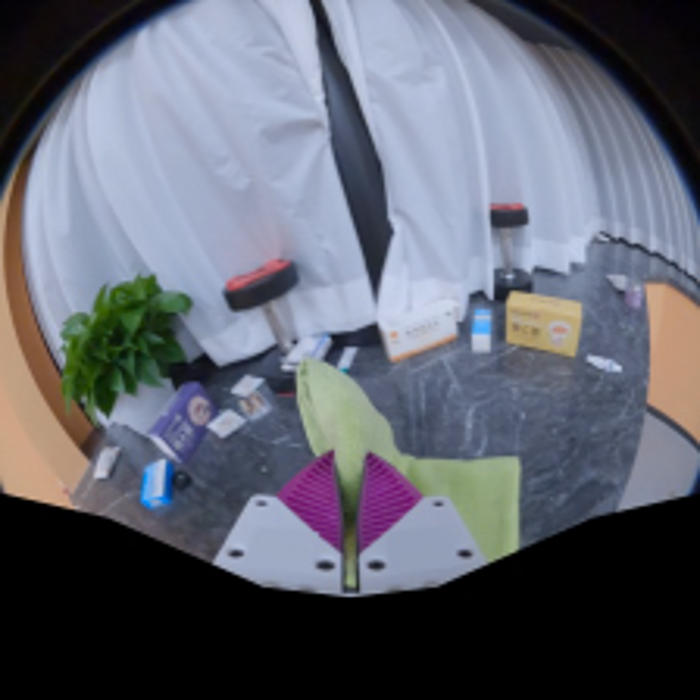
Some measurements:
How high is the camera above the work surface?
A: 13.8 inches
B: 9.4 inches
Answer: A
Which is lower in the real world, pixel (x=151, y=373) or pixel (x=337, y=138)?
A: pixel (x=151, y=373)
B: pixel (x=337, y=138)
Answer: A
